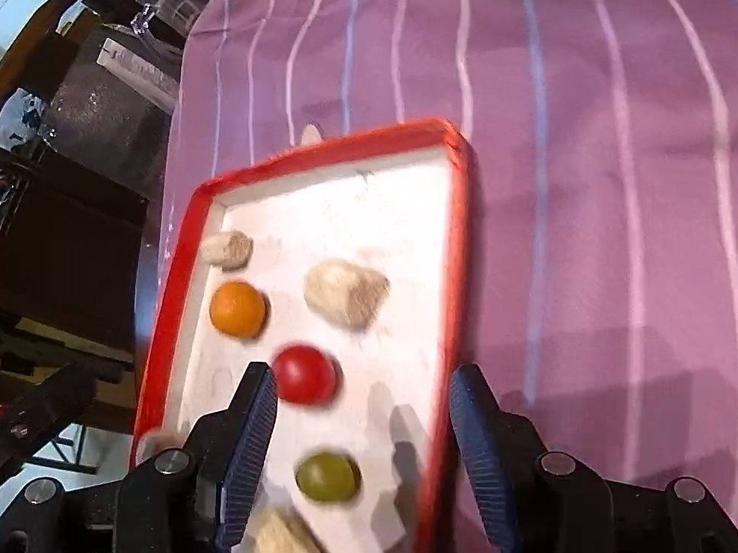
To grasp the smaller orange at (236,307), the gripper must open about 33 mm.
